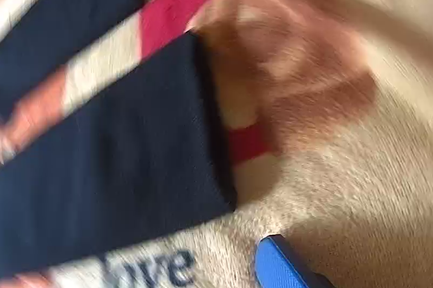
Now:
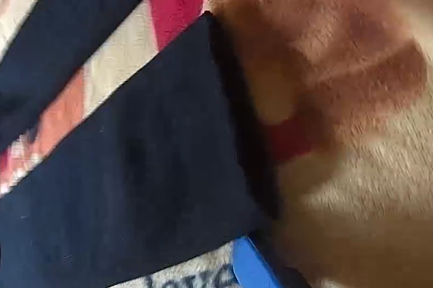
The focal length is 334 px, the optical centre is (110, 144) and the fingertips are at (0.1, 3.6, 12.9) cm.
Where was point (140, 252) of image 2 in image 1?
[100, 234]
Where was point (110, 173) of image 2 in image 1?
[79, 161]
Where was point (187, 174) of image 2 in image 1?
[153, 165]
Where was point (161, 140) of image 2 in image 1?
[133, 136]
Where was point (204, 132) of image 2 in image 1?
[172, 130]
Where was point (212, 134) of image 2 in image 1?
[180, 132]
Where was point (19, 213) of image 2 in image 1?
out of view
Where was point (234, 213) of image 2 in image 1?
[199, 204]
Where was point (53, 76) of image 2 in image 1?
[34, 71]
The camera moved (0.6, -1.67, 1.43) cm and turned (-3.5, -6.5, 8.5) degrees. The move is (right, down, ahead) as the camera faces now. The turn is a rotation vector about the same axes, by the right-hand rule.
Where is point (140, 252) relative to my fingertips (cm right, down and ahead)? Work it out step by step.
Match in image 1: (100, 234)
Lens distortion: small
With the camera's turn undone = (100, 234) rotated by (3.5, 6.5, -8.5) degrees = (150, 211)
Parallax in y = 211 − 252 = -41 px
Pixels from centre = 211 − 144 = 67 px
Depth = (focal length × move down − pixels from centre × move ahead) ÷ parallax = (334 × (-1.67) − 67 × 1.43) ÷ (-41) = (-557.78 − 95.81) ÷ (-41) = -653.59 ÷ (-41) = 15.9 cm
Right of the camera ≈ 1.5 cm
Down from the camera ≈ 5.4 cm
Offset = (right, down, depth) − fingertips = (1.5, 5.4, 15.9) − (0.1, 3.6, 12.9) = (1.4, 1.8, 3.0) cm
Would closing now pinch that exact spot? no
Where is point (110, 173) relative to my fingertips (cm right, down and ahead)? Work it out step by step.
Match in image 1: (79, 161)
Lens distortion: small
With the camera's turn undone = (79, 161) rotated by (3.5, 6.5, -8.5) degrees = (118, 142)
Parallax in y = 142 − 173 = -31 px
Pixels from centre = 142 − 144 = -2 px
Depth = (focal length × move down − pixels from centre × move ahead) ÷ parallax = (334 × (-1.67) − (-2) × 1.43) ÷ (-31) = (-557.78 − (-2.86)) ÷ (-31) = -554.92 ÷ (-31) = 17.9 cm
Right of the camera = (x − centre x) × depth ÷ focal length = (110 − 110) × 17.9 ÷ 334 = 0.0 cm
Down from the camera = (y − centre y) × depth ÷ focal length = (173 − 144) × 17.9 ÷ 334 = 1.6 cm
Offset = (right, down, depth) − fingertips = (0.0, 1.6, 17.9) − (0.1, 3.6, 12.9) = (-0.1, -2.0, 5.0) cm
Would closing now pinch that exact spot? no
